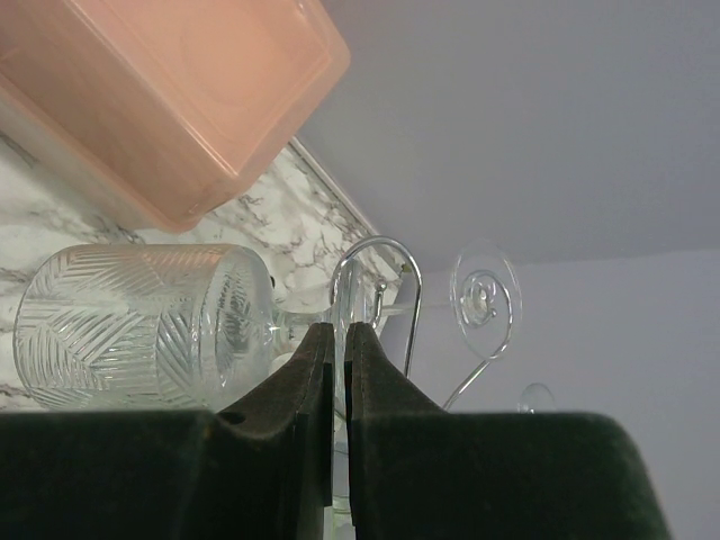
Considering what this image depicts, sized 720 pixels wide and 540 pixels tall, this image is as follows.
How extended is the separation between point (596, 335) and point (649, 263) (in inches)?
4.50

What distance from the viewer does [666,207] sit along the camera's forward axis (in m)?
0.484

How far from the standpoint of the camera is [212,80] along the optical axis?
11.08 inches

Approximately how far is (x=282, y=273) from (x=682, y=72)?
0.464m

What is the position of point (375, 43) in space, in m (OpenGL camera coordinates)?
(0.012, 0.236, -0.452)

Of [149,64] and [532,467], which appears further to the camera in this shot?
[149,64]

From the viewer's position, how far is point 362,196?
0.674m

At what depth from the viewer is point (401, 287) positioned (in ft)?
2.527

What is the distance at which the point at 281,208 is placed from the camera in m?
0.587

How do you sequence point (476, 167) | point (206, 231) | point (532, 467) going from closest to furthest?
point (532, 467) < point (206, 231) < point (476, 167)

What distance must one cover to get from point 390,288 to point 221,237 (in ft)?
1.062

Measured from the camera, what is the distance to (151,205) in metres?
0.343

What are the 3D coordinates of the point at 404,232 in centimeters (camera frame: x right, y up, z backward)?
(6.6, 6.4, -71.0)

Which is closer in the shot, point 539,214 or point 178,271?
point 178,271

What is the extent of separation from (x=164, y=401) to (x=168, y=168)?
0.211 metres

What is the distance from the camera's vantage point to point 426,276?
77.9 centimetres

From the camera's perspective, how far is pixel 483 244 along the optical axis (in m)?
0.655

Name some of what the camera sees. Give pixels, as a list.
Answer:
- silver wire rack [420, 290]
- clear cut-glass wine glass [135, 326]
